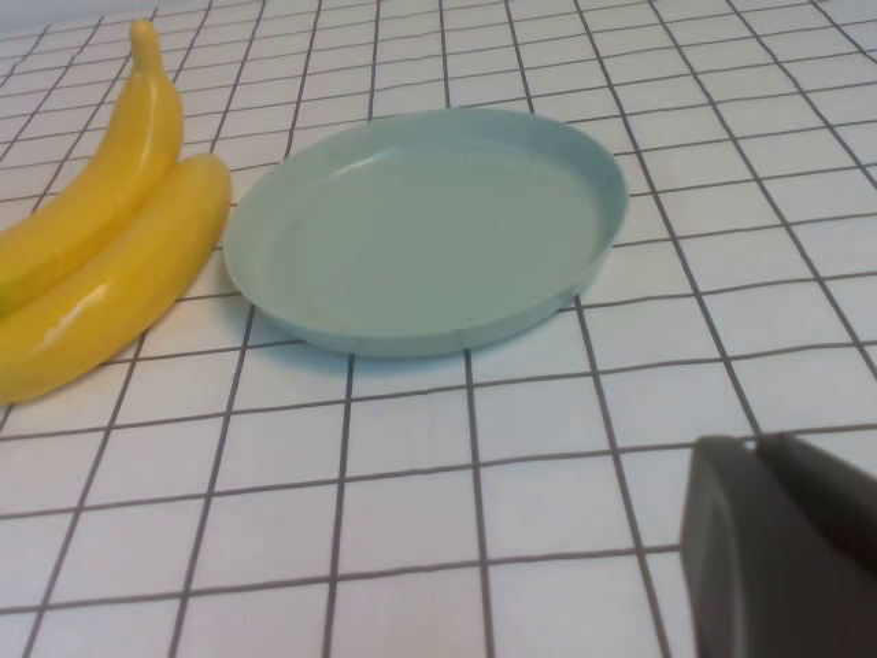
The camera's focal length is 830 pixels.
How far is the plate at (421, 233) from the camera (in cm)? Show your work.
Physical size ≈ 18.4 cm
Edge pixels: (228, 269), (624, 197)
Size in pixels = √((624 - 228)² + (269 - 197)²) = 402 px
Distance = focal length × physical size / size in pixels = 830 × 18.4 / 402 = 38.0 cm
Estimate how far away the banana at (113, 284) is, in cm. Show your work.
Physical size ≈ 3.7 cm
Edge pixels: (91, 259), (148, 324)
Size in pixels = √((148 - 91)² + (324 - 259)²) = 86 px
Distance = focal length × physical size / size in pixels = 830 × 3.7 / 86 = 35.7 cm
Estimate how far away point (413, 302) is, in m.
0.363
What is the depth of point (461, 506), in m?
0.280
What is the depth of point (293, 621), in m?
0.256
